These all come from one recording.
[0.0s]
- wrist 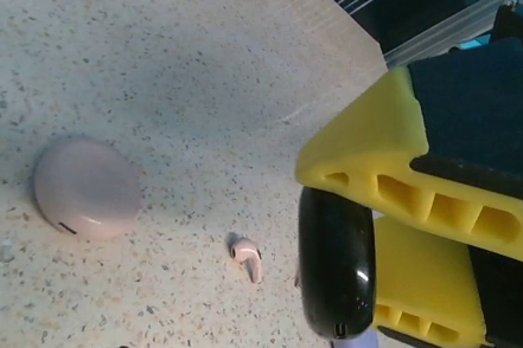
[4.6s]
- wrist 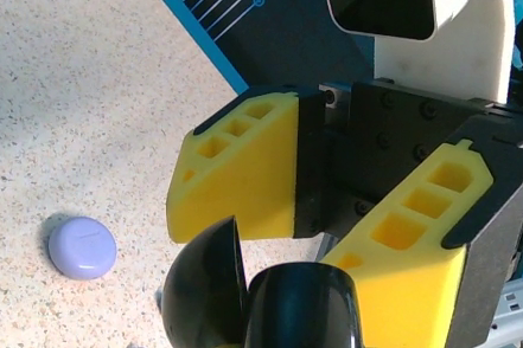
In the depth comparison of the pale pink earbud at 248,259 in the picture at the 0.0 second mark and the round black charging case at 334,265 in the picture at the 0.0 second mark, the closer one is the round black charging case.
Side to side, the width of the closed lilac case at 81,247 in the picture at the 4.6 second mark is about 0.05 m.
